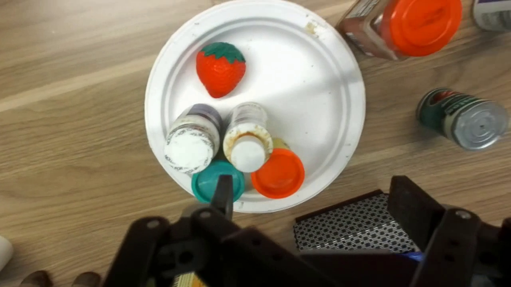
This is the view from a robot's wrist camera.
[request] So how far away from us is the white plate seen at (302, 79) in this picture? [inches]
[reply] 11.6
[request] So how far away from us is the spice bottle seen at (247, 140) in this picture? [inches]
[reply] 8.7
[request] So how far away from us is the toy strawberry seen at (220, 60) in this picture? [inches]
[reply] 9.8
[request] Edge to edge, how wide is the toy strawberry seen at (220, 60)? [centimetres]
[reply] 4.3
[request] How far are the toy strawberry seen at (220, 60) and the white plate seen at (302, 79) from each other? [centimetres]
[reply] 9.0
